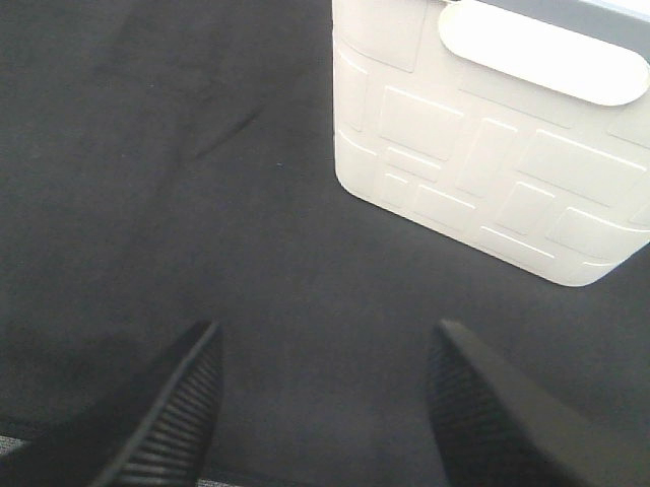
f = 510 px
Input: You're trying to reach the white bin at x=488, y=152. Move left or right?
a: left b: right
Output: b
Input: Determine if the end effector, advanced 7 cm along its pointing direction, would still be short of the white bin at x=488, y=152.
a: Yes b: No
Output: a
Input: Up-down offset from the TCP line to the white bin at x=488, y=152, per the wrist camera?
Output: Up by 1.0 cm.
